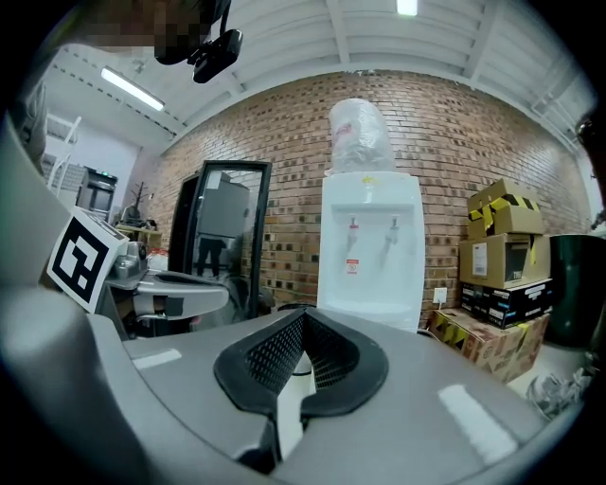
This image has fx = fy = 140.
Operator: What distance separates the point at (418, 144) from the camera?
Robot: 70.7cm.
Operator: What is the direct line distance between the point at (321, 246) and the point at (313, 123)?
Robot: 110.3cm.
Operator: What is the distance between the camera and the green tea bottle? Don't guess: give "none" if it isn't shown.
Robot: none
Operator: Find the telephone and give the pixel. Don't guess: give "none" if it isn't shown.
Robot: none
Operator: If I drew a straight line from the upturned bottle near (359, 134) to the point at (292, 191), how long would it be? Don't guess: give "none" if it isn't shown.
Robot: 57.6cm.
